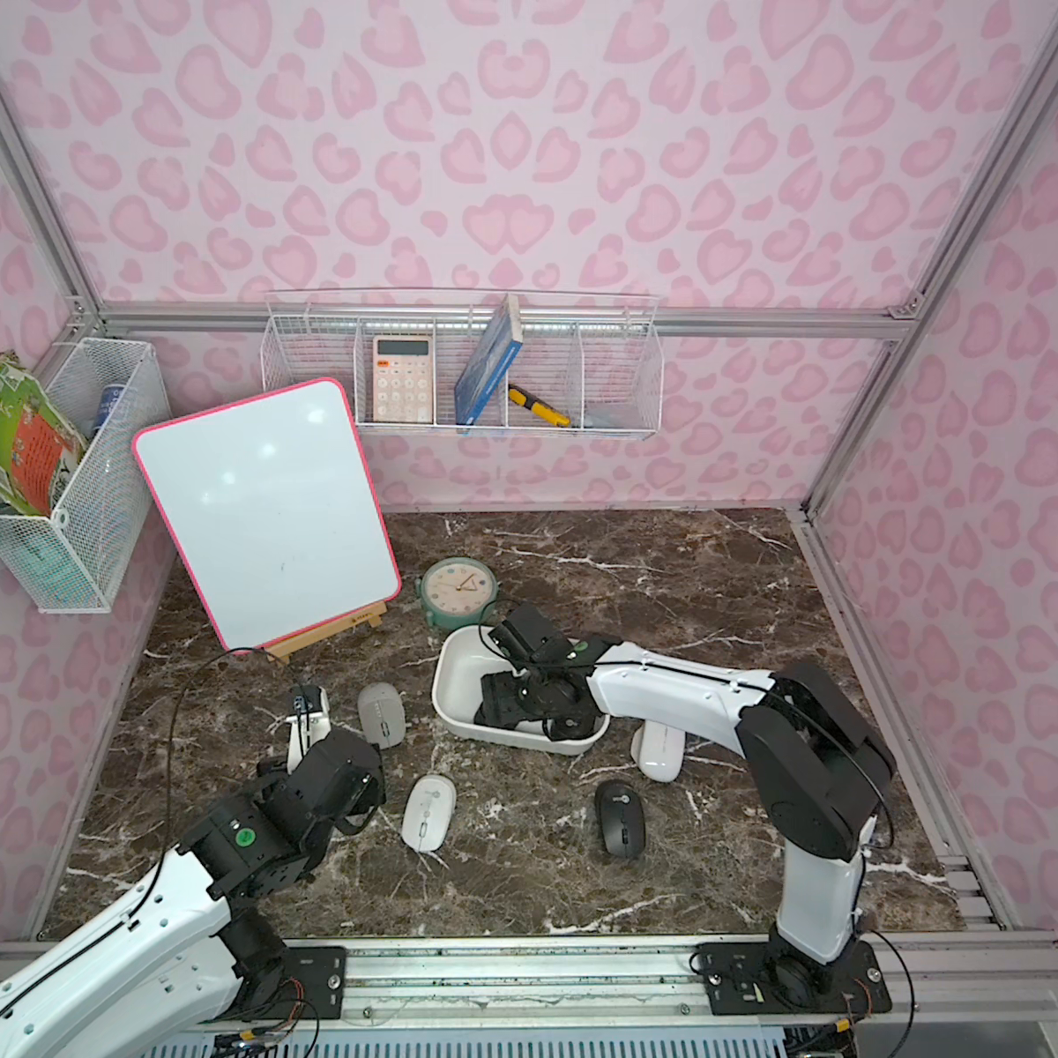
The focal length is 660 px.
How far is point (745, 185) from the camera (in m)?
0.856
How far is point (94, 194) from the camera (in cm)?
84.9
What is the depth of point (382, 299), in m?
0.969
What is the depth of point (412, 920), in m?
0.798
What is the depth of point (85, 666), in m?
0.983
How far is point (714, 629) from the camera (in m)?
1.057
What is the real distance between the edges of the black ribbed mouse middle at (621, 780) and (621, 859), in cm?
9.8
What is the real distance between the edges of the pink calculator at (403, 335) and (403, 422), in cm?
12.6
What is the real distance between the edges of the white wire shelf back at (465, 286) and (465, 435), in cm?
21.7
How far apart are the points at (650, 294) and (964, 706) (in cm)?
73.3
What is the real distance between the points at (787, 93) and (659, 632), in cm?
72.6
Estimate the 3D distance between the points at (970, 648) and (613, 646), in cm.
59.1
